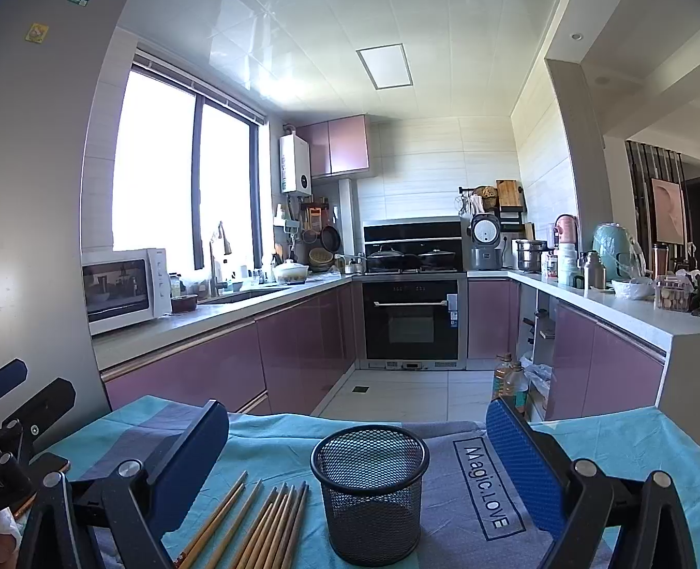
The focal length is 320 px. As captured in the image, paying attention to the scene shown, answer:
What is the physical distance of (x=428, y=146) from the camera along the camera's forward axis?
2.809 metres

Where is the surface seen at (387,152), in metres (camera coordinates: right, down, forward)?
(0.357, -1.293, 2.918)

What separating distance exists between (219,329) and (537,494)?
1086 millimetres

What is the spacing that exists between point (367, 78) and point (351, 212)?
1.309m

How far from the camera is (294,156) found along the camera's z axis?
2.552 metres

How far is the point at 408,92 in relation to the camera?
224.8 cm

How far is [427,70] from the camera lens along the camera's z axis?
1.870 metres

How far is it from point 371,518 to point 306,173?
2866 millimetres

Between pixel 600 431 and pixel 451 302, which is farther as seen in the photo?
pixel 451 302

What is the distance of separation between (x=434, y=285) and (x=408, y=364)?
0.679m

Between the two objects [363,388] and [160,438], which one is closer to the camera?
[160,438]

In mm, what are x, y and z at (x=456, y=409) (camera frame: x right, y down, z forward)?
(661, 763, 1777)

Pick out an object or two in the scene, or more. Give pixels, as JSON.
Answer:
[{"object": "mesh cup", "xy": [370, 492]}]

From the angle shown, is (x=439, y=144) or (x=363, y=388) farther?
(x=439, y=144)

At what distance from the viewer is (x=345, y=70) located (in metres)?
1.876

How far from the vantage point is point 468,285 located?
2298 mm

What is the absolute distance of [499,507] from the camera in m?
0.221

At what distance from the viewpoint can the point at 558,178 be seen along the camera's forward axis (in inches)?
65.76
